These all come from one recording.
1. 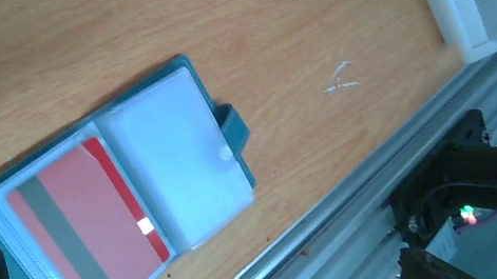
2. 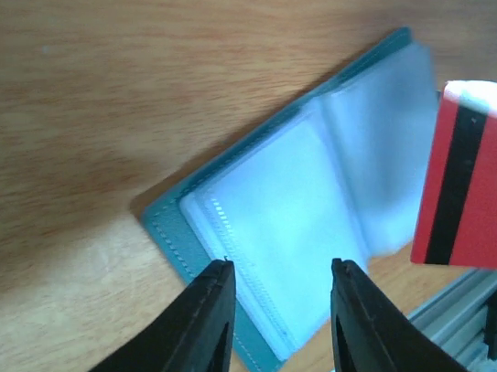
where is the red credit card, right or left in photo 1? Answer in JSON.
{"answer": "left"}
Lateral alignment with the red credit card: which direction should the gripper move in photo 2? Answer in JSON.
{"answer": "right"}
